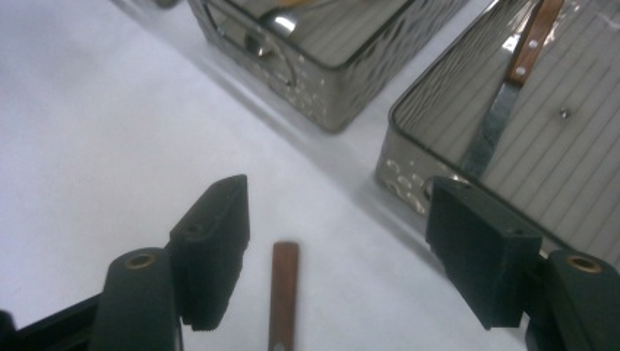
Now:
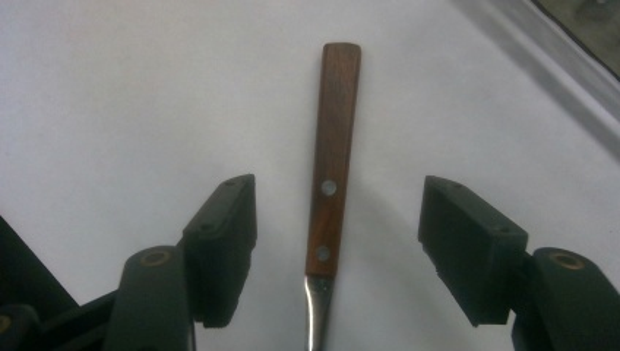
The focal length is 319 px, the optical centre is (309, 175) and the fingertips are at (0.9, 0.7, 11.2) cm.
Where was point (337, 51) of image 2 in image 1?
[280, 251]
